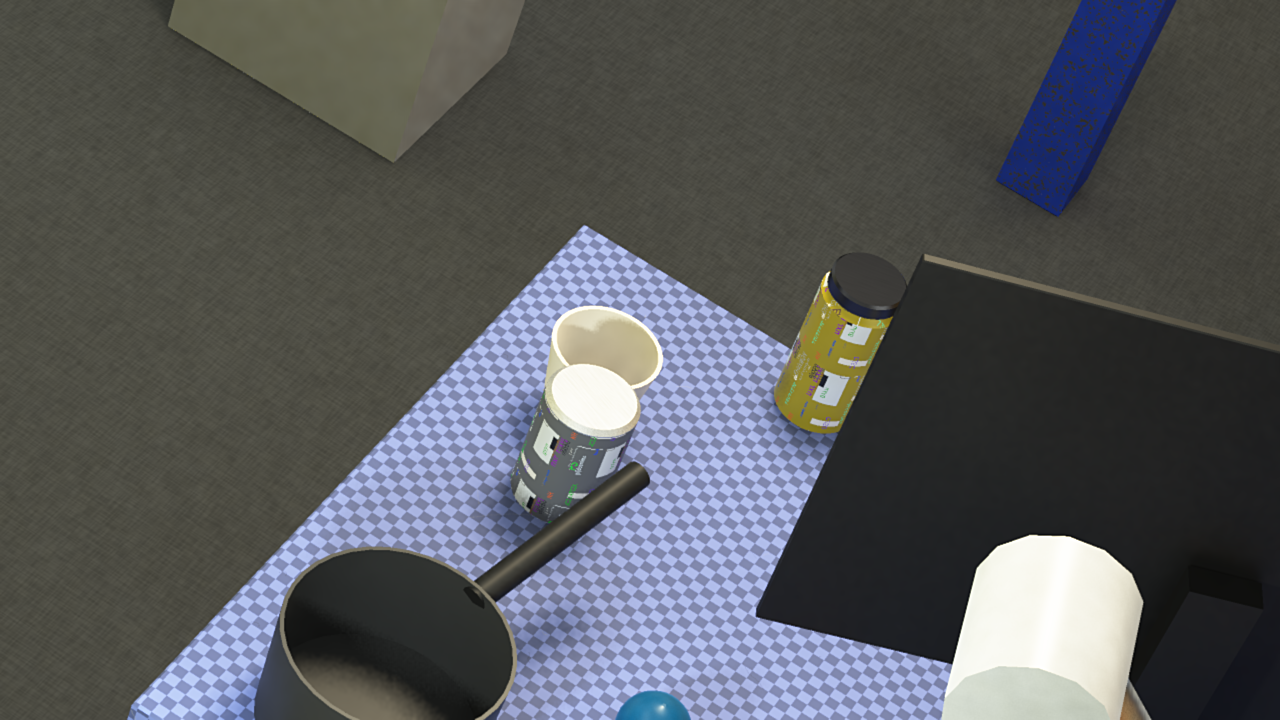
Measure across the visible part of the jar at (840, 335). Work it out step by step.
True span ≈ 15.5 cm
Edge pixels: (798, 425), (877, 256)
Span in the image = √((877 - 798)² + (425 - 256)²) = 187 px
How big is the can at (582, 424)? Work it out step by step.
True span ≈ 12.6 cm
Edge pixels: (544, 521), (605, 369)
Span in the image = √((605 - 544)² + (521 - 369)²) = 164 px
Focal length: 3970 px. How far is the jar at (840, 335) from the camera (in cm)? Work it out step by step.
Depth = focal length · true span / span in the image = 3970 · 15.5 / 187 = 329.1 cm
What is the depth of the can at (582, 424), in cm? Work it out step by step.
Depth = focal length · true span / span in the image = 3970 · 12.6 / 164 = 305.0 cm
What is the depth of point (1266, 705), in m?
2.863
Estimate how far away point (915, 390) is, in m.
2.664
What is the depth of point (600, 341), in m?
3.085
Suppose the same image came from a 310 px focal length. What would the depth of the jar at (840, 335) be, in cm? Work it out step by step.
Depth = focal length · true span / span in the image = 310 · 15.5 / 187 = 25.7 cm
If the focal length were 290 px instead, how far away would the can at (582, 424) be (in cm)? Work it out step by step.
Depth = focal length · true span / span in the image = 290 · 12.6 / 164 = 22.3 cm
